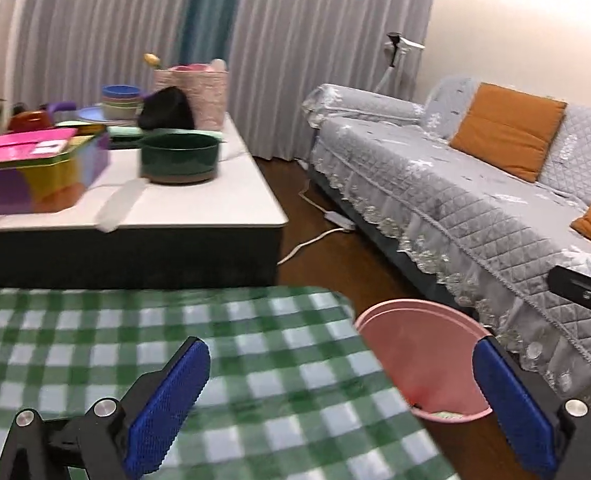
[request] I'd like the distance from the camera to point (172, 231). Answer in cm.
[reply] Close to 37.8 centimetres.
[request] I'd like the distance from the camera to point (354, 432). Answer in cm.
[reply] Close to 26.9 centimetres.
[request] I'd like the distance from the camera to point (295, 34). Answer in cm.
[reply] Close to 190.6 centimetres.
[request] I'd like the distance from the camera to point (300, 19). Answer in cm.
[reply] Close to 185.7 centimetres.
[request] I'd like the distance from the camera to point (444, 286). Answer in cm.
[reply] Close to 83.4 centimetres.
